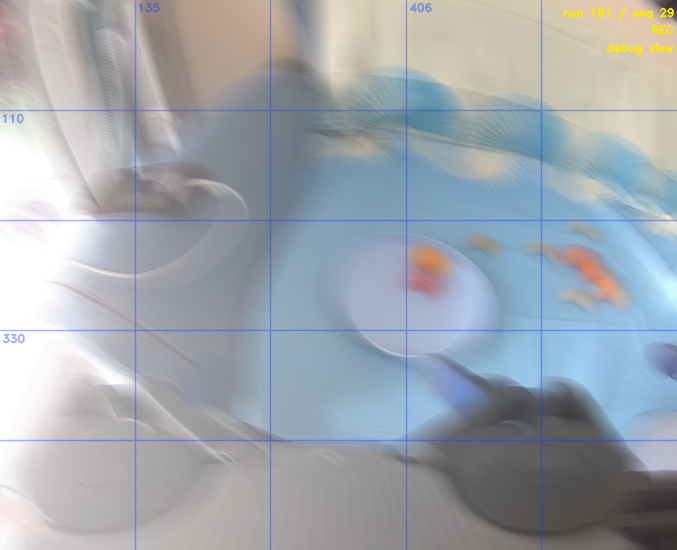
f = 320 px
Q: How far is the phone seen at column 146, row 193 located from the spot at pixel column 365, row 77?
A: 50.1 centimeters
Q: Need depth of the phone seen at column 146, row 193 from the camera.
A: 29.0 centimeters
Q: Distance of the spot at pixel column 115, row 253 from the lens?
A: 24.7 centimeters
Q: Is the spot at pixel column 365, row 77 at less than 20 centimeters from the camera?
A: No
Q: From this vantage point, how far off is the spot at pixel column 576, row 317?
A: 35.9 centimeters
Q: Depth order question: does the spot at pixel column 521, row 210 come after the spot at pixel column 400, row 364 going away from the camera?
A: Yes
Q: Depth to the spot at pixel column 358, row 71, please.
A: 54.3 centimeters
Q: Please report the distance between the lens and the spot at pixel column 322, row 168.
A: 59.4 centimeters
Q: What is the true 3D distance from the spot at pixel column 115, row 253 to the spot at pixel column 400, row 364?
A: 32.0 centimeters
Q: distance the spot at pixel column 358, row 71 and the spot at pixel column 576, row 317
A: 60.6 centimeters
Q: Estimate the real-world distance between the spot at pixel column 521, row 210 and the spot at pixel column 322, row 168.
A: 39.6 centimeters
